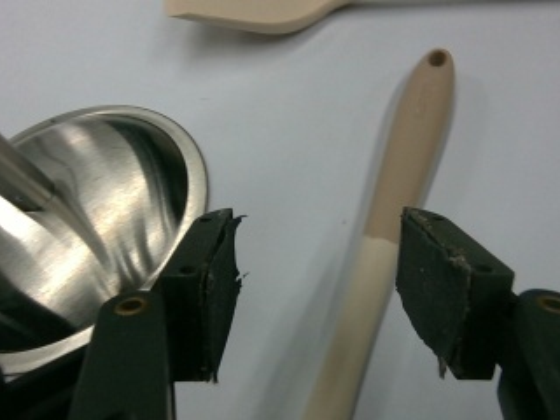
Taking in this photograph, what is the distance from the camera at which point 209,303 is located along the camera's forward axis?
75mm

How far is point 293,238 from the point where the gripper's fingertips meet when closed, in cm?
4.9

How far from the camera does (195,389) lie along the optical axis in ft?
0.440

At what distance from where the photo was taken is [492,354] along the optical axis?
71 millimetres

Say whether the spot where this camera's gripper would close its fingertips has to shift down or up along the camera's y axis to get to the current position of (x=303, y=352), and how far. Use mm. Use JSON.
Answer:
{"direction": "down", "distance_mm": 44}

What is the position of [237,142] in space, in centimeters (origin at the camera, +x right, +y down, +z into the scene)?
(-2.2, -3.5, 19.6)

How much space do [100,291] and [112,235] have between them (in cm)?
2.5

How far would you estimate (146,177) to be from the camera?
18.1 cm

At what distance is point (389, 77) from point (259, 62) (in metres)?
0.078

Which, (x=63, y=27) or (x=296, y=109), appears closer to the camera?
(x=296, y=109)

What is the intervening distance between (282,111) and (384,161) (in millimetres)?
65

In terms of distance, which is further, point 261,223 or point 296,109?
point 296,109

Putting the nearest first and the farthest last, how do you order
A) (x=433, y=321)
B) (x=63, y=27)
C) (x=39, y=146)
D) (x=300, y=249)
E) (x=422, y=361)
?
(x=433, y=321) → (x=422, y=361) → (x=300, y=249) → (x=39, y=146) → (x=63, y=27)

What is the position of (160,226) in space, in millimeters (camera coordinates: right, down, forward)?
(-52, 7, 166)

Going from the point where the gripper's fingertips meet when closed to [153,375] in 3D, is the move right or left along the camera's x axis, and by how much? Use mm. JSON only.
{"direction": "left", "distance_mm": 29}

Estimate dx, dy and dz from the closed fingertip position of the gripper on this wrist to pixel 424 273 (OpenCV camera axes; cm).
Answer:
(2.1, 0.7, -2.8)

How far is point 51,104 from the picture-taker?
0.234 meters

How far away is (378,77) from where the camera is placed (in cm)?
20.9

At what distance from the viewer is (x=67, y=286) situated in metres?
0.157

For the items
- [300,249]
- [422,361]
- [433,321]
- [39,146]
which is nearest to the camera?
[433,321]

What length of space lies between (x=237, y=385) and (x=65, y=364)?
0.079 meters

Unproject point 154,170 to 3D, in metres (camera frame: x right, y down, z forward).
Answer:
(-0.060, -0.019, 0.183)

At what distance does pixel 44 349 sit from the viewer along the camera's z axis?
0.140 metres

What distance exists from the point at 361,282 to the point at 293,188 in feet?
0.181

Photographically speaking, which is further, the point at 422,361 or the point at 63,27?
the point at 63,27

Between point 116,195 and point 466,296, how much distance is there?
15.3 cm

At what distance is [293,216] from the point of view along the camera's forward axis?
16.8 cm
